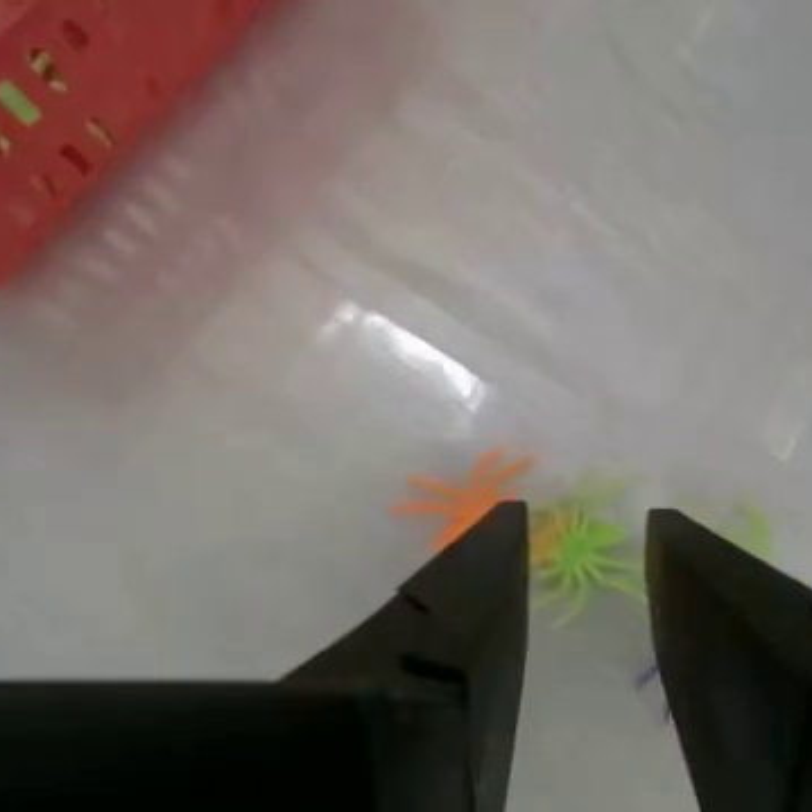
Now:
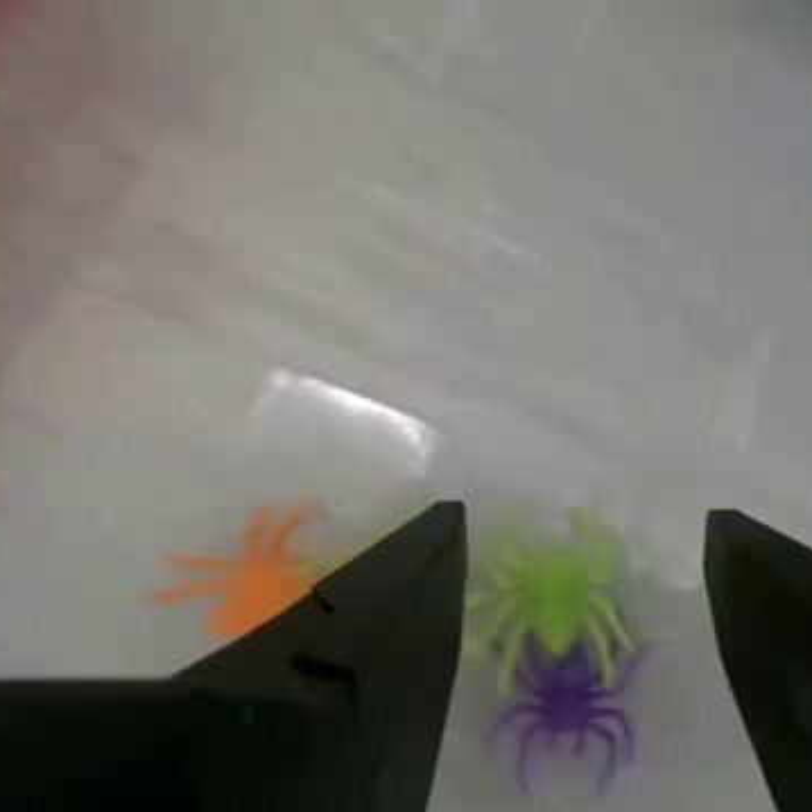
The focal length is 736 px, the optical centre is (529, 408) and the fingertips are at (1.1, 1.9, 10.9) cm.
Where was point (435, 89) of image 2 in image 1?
[649, 94]
